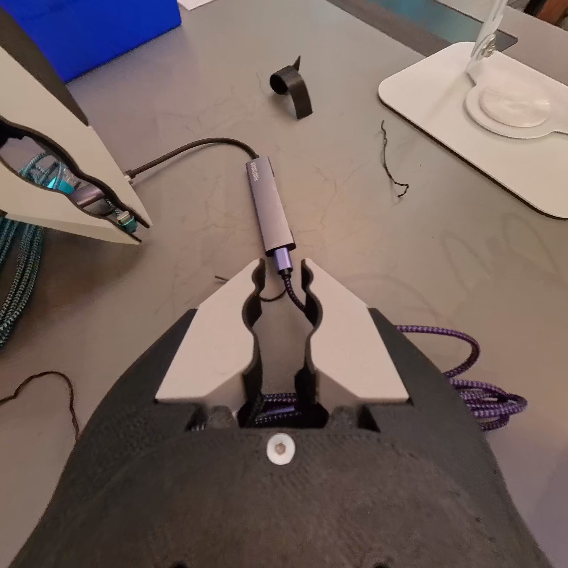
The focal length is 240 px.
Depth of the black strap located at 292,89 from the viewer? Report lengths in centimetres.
23.3 centimeters.

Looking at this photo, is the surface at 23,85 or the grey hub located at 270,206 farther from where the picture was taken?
The grey hub located at 270,206.

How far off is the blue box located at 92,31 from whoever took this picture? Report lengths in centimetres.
25.9 centimeters.

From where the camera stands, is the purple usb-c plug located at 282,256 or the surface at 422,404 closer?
The surface at 422,404.

